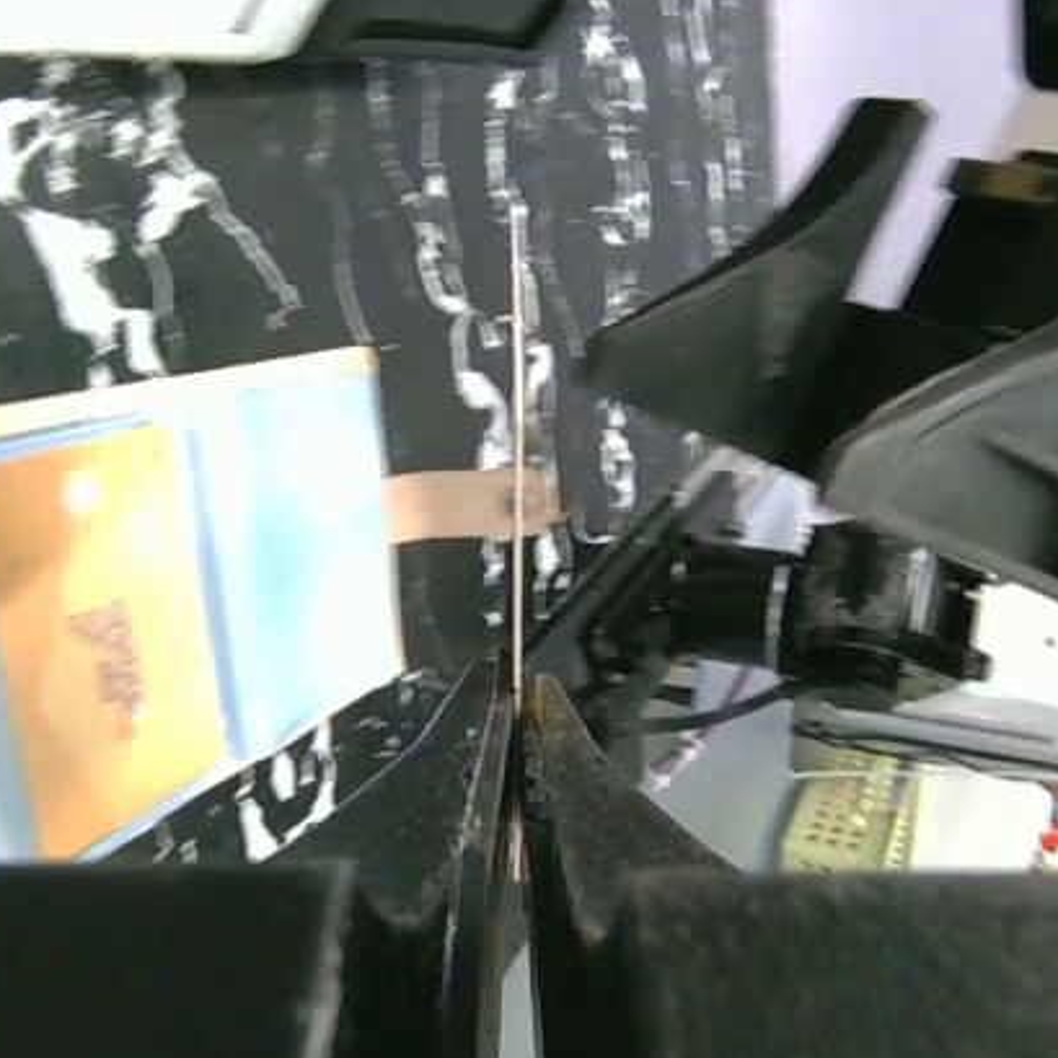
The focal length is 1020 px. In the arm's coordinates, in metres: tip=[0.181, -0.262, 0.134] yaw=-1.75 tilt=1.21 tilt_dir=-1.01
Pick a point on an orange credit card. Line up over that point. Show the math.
Orange credit card: pixel (84, 529)
Where the gripper would land: (25, 606)
Error right in the image ≈ 0.015 m
Error up in the image ≈ 0.014 m
Image right, in the arm's axes = (cos(yaw), sin(yaw)) = (cos(-1.75), sin(-1.75)) = (-0.178, -0.984)
Image up, in the arm's axes = (-sin(yaw), cos(yaw)) = (0.984, -0.178)
Move = error right × image right + error up × image up = 0.015 × (-0.178, -0.984) + 0.014 × (0.984, -0.178) = (0.011, -0.017) m
Goal = tip + move = (0.181, -0.262) + (0.011, -0.017) = (0.192, -0.279) m
Distance to move = √(0.011² + (-0.017)²) = 0.02025 m
Already lined up (within 0.02 m)? 0.02025 ≥ 0.02, so no
